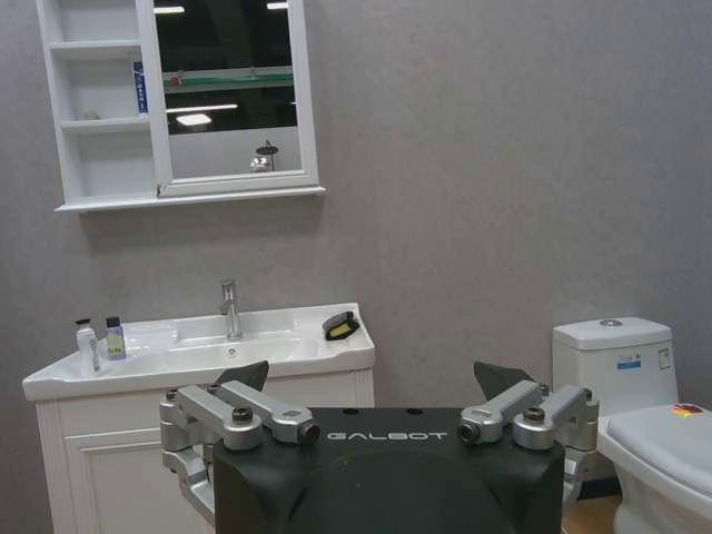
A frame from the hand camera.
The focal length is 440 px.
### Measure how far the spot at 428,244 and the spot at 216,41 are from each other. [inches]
~35.3 in

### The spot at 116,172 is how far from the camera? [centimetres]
Roughly 136.2 cm.

